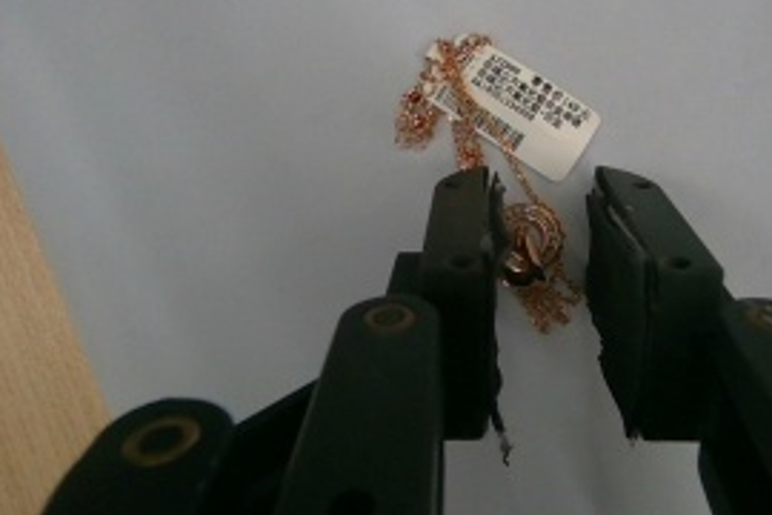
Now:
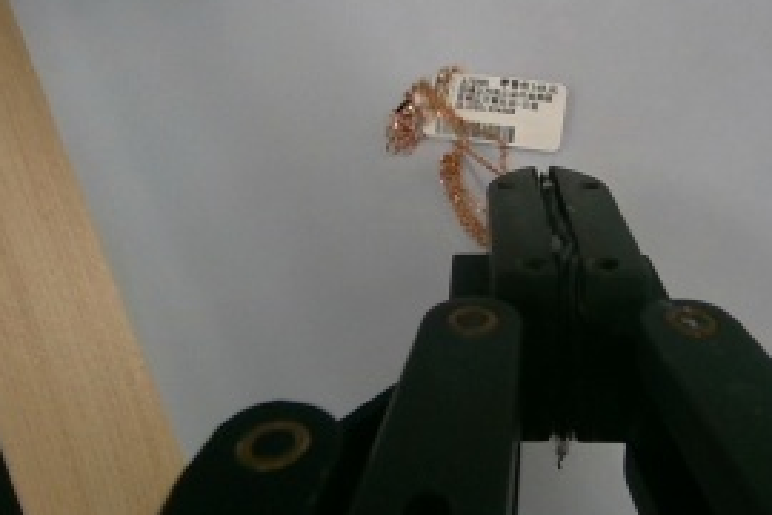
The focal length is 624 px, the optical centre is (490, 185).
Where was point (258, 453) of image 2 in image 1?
on the gripper
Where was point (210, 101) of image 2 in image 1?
[178, 78]
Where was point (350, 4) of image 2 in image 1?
out of view
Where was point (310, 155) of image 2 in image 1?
[303, 146]
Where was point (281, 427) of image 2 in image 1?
on the gripper
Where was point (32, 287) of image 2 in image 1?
out of view
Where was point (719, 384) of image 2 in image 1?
on the gripper
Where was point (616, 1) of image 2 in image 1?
out of view
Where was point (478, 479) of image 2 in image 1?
on the gripper
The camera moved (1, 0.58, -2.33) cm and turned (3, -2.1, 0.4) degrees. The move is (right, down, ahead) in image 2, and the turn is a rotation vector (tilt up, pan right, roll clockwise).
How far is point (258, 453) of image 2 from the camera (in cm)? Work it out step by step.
Same point in image 1: it moves with the camera, so can't triangulate
Estimated depth ≈ 5.4 cm
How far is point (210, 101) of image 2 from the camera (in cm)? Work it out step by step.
Same point in image 1: (178, 78)
Lens distortion: small
With the camera's turn undone = (178, 78) rotated by (-3, 2.1, -0.4) degrees = (208, 115)
Parallax in y = 115 - 101 = 14 px
Pixels from centre = 115 - 185 = -70 px
Depth = (focal length × move down - pixels from centre × move ahead) / parallax = (624 × 0.58 - (-70) × (-2.33)) / 14 = (361.92 - 163.1) / 14 = 198.82 / 14 = 14.2 cm
